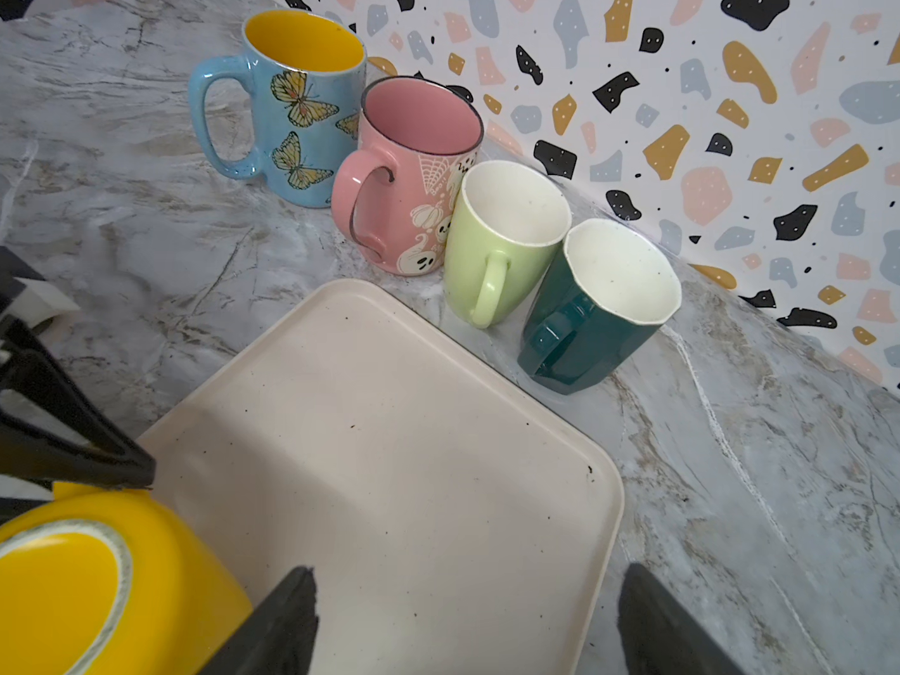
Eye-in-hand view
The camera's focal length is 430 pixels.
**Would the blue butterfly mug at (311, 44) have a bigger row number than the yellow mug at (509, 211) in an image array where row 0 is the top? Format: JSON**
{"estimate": "no"}

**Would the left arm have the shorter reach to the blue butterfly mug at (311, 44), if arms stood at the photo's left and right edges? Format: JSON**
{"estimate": "yes"}

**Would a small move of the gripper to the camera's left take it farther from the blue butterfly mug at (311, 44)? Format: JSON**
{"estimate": "no"}

